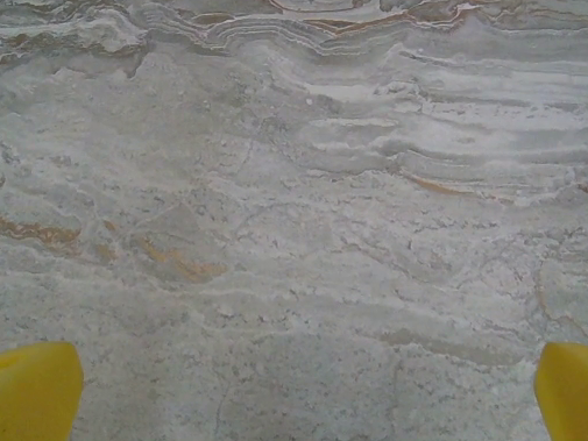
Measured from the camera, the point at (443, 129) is seven inches away.
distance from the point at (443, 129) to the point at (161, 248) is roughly five inches
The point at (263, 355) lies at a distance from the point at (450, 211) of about three inches.
